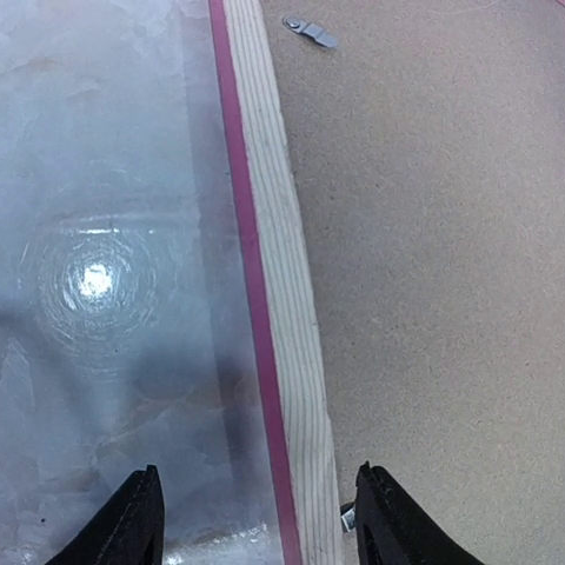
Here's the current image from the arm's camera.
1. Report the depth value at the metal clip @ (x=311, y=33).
roughly 5.7 inches
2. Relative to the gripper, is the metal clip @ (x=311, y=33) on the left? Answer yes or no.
no
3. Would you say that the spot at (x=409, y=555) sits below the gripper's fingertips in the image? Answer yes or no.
yes
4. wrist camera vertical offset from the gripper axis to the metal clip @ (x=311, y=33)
up 4.5 inches
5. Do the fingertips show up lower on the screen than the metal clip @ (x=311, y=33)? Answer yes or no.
yes
